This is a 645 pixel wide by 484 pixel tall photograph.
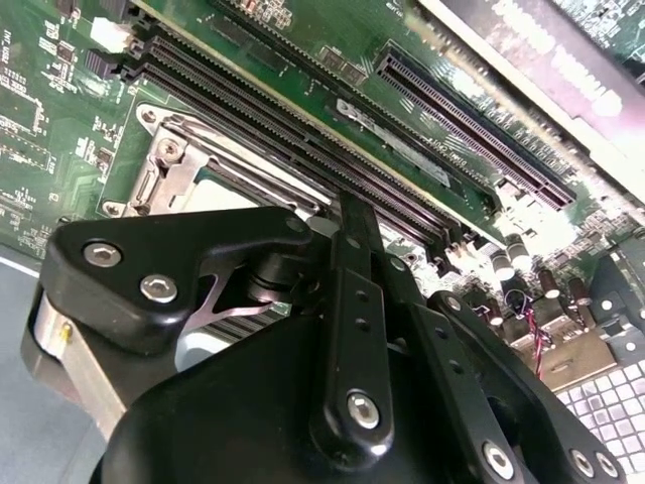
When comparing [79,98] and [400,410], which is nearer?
[400,410]

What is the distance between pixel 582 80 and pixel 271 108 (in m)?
0.099

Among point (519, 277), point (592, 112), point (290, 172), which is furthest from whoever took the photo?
point (519, 277)

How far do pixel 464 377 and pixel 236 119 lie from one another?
11.2 cm

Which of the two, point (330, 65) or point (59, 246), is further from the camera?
point (330, 65)

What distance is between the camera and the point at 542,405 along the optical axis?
0.085 meters

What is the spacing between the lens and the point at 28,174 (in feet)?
0.575

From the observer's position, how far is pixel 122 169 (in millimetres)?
168

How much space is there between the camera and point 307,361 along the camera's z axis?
7.6 centimetres

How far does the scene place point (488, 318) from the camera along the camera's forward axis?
0.195 metres

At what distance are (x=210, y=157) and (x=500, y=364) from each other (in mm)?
122

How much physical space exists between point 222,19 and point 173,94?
3.5 cm

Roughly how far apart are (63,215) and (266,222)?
5.32 inches

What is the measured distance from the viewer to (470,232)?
0.515 ft

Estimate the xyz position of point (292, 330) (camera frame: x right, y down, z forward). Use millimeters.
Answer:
(-6, 18, 82)

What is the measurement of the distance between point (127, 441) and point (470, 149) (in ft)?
0.458

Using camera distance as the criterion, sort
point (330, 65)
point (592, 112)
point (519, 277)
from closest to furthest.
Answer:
point (592, 112), point (330, 65), point (519, 277)

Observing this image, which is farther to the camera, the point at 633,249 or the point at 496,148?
the point at 633,249

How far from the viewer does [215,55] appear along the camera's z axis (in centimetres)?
10.2

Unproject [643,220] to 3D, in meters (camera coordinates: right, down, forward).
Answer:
(0.063, -0.004, 0.077)

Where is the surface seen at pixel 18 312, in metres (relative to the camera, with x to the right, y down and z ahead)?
(-0.149, 0.035, 0.195)

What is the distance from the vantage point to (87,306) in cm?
6.8

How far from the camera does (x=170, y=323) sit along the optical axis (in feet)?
0.225
